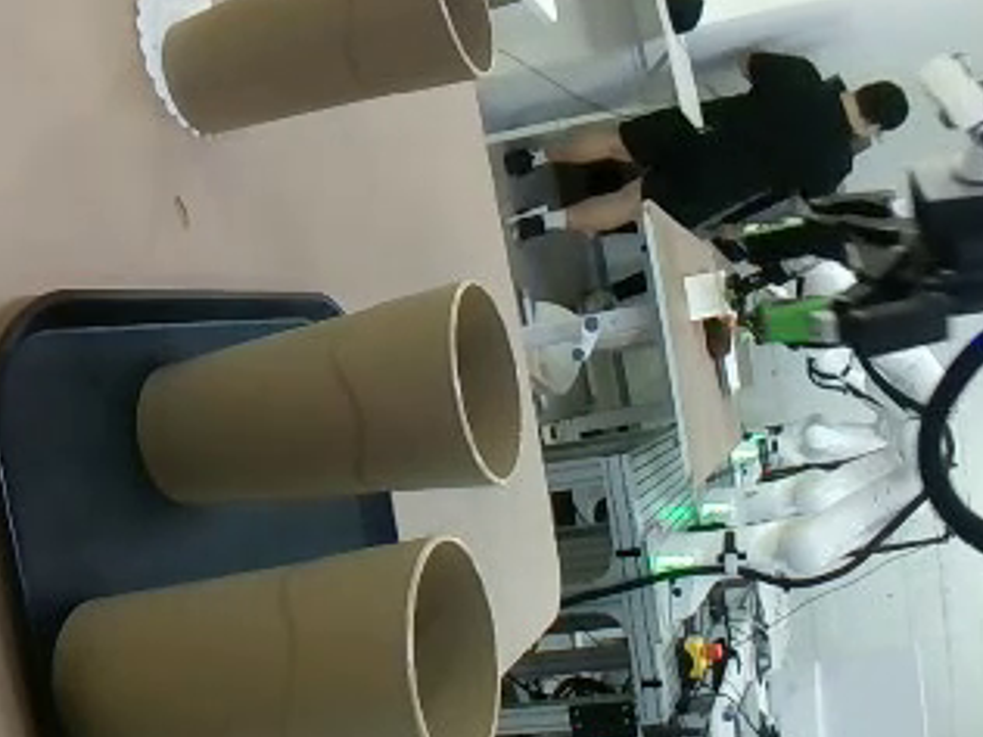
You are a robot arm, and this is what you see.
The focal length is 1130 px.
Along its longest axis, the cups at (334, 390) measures 17.2 cm.
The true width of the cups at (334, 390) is 7.2 cm.
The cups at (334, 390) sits 44.5 cm from the camera.
